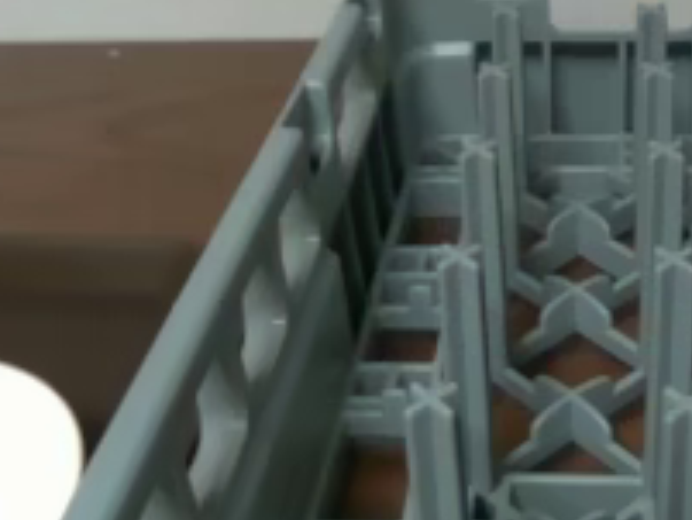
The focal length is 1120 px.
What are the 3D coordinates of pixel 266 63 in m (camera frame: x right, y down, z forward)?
(-0.039, -0.104, 0.603)

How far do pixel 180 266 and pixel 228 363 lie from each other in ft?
0.580

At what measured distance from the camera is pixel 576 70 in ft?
1.466

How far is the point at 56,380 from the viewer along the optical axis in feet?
1.313

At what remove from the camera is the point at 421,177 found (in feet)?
1.517

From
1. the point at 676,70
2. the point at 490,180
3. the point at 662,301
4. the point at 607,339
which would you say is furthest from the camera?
the point at 676,70

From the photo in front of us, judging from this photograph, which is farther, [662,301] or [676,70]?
[676,70]

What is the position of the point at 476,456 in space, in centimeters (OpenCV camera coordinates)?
(3.7, 5.4, 31.0)

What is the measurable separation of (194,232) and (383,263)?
0.317 ft

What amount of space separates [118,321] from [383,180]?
10.8cm

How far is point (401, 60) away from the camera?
1.467 feet

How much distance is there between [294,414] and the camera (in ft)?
1.024

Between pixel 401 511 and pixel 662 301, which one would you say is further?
pixel 401 511

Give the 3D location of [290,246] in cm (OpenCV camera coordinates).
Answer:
(-1.4, -0.4, 33.4)

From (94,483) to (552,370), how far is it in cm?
19.1

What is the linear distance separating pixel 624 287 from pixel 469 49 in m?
0.123

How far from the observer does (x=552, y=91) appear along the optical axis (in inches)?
17.72

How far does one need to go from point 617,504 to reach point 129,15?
1.395ft

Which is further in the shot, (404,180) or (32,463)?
(404,180)

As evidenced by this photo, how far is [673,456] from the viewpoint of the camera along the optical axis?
0.224 metres

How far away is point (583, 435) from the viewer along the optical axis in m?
0.332

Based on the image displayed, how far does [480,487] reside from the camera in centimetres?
31.7

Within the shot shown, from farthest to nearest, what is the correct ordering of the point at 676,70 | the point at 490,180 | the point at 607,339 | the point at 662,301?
the point at 676,70, the point at 607,339, the point at 490,180, the point at 662,301
